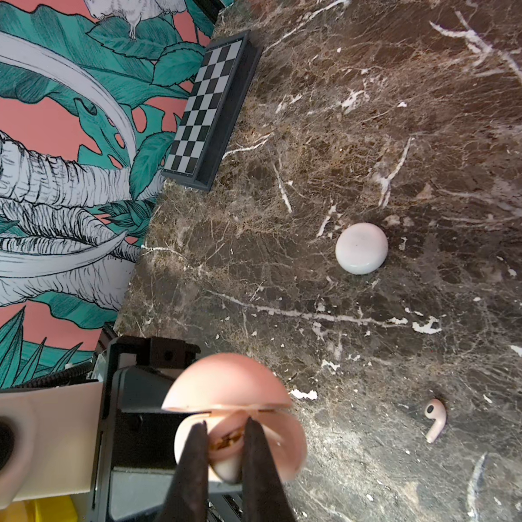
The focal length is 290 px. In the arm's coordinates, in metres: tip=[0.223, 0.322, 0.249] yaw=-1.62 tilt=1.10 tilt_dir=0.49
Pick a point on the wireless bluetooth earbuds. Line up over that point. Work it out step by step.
Wireless bluetooth earbuds: pixel (226, 468)
Spot straight below the gripper: (414, 414)
Offset right in the picture ≈ -0.002 m
Offset up in the picture ≈ -0.009 m
Picture right, in the arm's axes = (cos(yaw), sin(yaw)) = (cos(-1.62), sin(-1.62)) = (-0.049, -0.999)
Picture up, in the arm's axes = (-sin(yaw), cos(yaw)) = (0.999, -0.049)
Move = offset right × picture right + offset up × picture up = -0.002 × (-0.049, -0.999) + (-0.009) × (0.999, -0.049) = (-0.009, 0.002) m
New position = tip + move = (0.223, 0.322) + (-0.009, 0.002) = (0.214, 0.324) m
Length of the move = √((-0.009)² + 0.002²) = 0.009 m
Lined up already (within 0.02 m)? 0.009 < 0.02, so yes
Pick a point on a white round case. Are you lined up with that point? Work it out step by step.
White round case: pixel (361, 246)
Spot straight below the gripper: (414, 414)
Offset right in the picture ≈ -0.007 m
Offset up in the picture ≈ 0.143 m
Picture right, in the arm's axes = (cos(yaw), sin(yaw)) = (cos(-1.62), sin(-1.62)) = (-0.049, -0.999)
Picture up, in the arm's axes = (-sin(yaw), cos(yaw)) = (0.999, -0.049)
Move = offset right × picture right + offset up × picture up = -0.007 × (-0.049, -0.999) + 0.143 × (0.999, -0.049) = (0.143, 0.000) m
New position = tip + move = (0.223, 0.322) + (0.143, 0.000) = (0.366, 0.322) m
Length of the move = √(0.143² + 0.000²) = 0.143 m
Lined up (within 0.02 m)? 0.143 ≥ 0.02, so no
